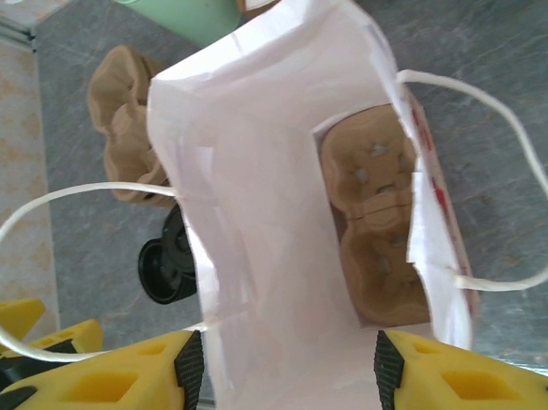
Hey, which is nearer the camera, the spot at (179, 251) or the spot at (154, 156)?
1. the spot at (154, 156)
2. the spot at (179, 251)
2. the spot at (179, 251)
I want to know how far the spot at (80, 5) is from the camera.
1. 68.4 centimeters
2. 36.9 centimeters
3. 19.9 centimeters
1. 68.4 centimeters
The spot at (127, 286) or the spot at (128, 145), farther from camera?
1. the spot at (127, 286)
2. the spot at (128, 145)
1. the spot at (127, 286)
Give the 3D distance separating the spot at (127, 286) and the spot at (150, 116).
1. 47.3 centimeters
2. 224.3 centimeters
3. 488.1 centimeters
4. 103.0 centimeters
1. 47.3 centimeters
What distance separates the spot at (243, 61) from the spot at (80, 5)?
1. 127.4 centimeters
2. 65.2 centimeters
2. 65.2 centimeters
At what distance from the camera does the spot at (243, 61) appear?
1. 9.8 centimeters
2. 4.6 centimeters
3. 20.7 centimeters
3. 20.7 centimeters
the camera and the spot at (150, 116) more than 9.7 centimeters apart?
1. No
2. Yes
2. Yes
What's the spatial distance between the spot at (154, 156) and the spot at (128, 145)?
1. 3.6 centimeters
2. 8.1 centimeters
3. 12.1 centimeters
4. 5.4 centimeters
1. 3.6 centimeters
